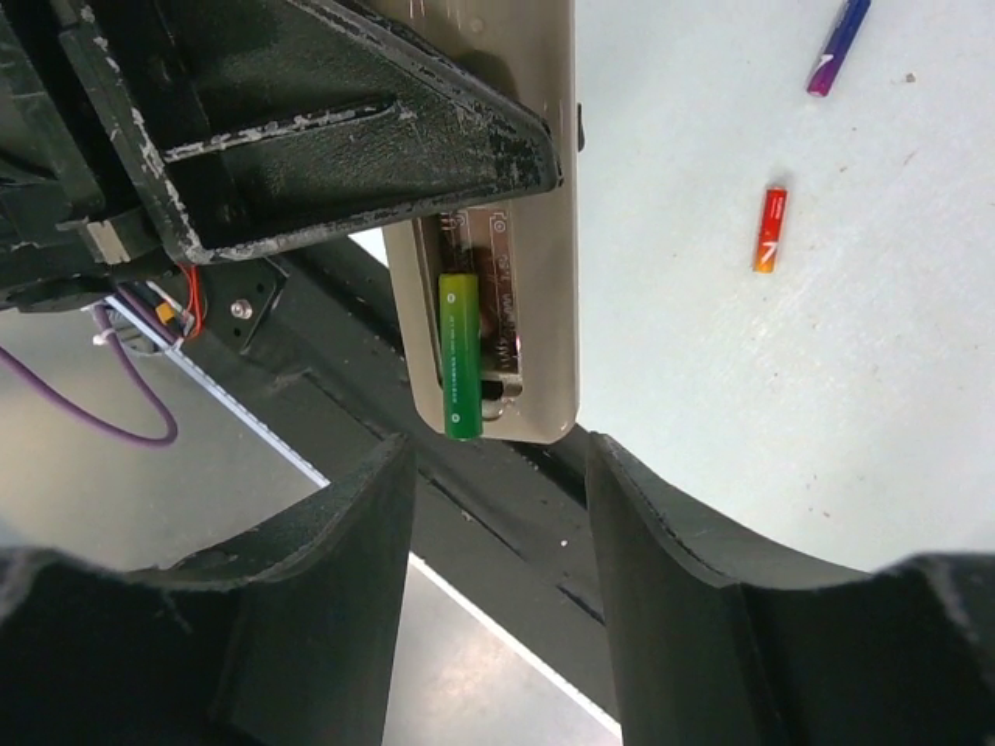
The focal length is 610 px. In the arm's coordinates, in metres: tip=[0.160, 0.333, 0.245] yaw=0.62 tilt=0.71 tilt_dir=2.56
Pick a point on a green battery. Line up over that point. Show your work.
Green battery: at (457, 288)
Spot straight below the gripper: (524, 419)
Error right in the picture ~ -0.011 m
Error up in the picture ~ 0.038 m
Picture right, in the arm's axes = (cos(yaw), sin(yaw)) = (cos(0.62), sin(0.62)) = (0.814, 0.581)
Picture up, in the arm's axes = (-sin(yaw), cos(yaw)) = (-0.581, 0.814)
Move = error right * picture right + error up * picture up = -0.011 * (0.814, 0.581) + 0.038 * (-0.581, 0.814) = (-0.031, 0.025) m
New position = tip + move = (0.160, 0.333) + (-0.031, 0.025) = (0.129, 0.358) m
Length of the move = sqrt((-0.031)**2 + 0.025**2) = 0.040 m
Already lined up (within 0.02 m)? 0.040 >= 0.02, so no
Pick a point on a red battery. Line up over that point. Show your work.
Red battery: at (771, 224)
Spot straight below the gripper: (524, 419)
Error right in the picture ~ 0.079 m
Error up in the picture ~ 0.054 m
Picture right, in the arm's axes = (cos(yaw), sin(yaw)) = (cos(0.62), sin(0.62)) = (0.814, 0.581)
Picture up, in the arm's axes = (-sin(yaw), cos(yaw)) = (-0.581, 0.814)
Move = error right * picture right + error up * picture up = 0.079 * (0.814, 0.581) + 0.054 * (-0.581, 0.814) = (0.033, 0.090) m
New position = tip + move = (0.160, 0.333) + (0.033, 0.090) = (0.193, 0.423) m
Length of the move = sqrt(0.033**2 + 0.090**2) = 0.096 m
Already lined up (within 0.02 m)? 0.096 >= 0.02, so no
